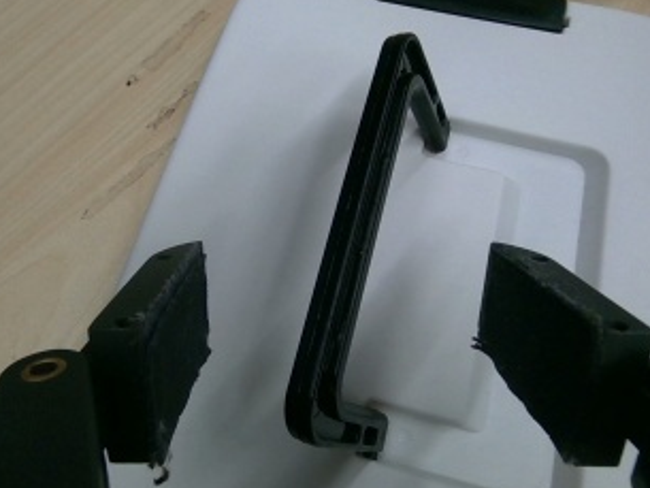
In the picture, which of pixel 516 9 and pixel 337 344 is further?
pixel 516 9

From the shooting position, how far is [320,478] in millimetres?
130

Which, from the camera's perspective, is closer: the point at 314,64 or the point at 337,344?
the point at 337,344

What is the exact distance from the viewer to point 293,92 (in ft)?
0.545

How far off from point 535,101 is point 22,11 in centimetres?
22.9

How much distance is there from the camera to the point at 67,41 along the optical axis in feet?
0.671

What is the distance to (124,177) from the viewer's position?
0.604ft

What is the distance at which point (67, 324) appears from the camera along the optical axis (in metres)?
0.167

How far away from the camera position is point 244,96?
0.166 meters

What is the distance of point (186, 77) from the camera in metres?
0.198

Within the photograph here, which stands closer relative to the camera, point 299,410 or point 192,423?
point 299,410

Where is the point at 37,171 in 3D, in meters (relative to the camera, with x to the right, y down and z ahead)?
(-0.119, -0.030, 0.185)

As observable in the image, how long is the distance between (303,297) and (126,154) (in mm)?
101

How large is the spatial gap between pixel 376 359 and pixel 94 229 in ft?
0.392

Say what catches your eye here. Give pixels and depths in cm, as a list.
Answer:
- lid (621, 124): 16.1 cm
- handle (365, 244): 10.8 cm

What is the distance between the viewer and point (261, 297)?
0.145 metres

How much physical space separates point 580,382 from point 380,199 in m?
0.057

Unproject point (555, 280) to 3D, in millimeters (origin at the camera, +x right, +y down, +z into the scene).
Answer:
(40, 6, 83)
